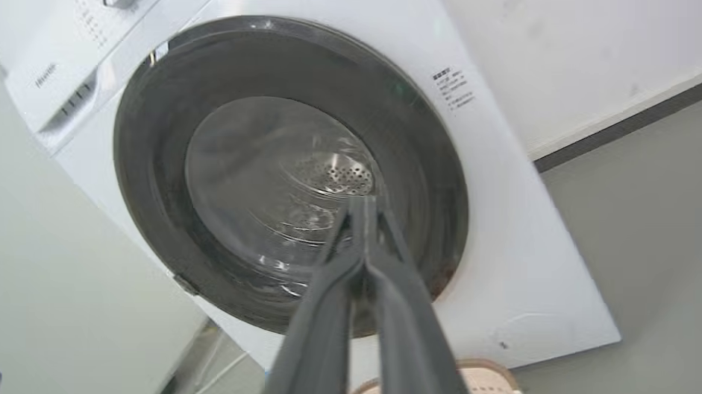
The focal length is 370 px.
The camera is separated from the spot at pixel x=50, y=28 by 45.9 cm.
The distance from the spot at pixel x=597, y=271 to the spot at pixel x=596, y=13 is 58.9 cm.
Seen from the camera, the spot at pixel x=596, y=13 lies at a depth of 81.3 cm.
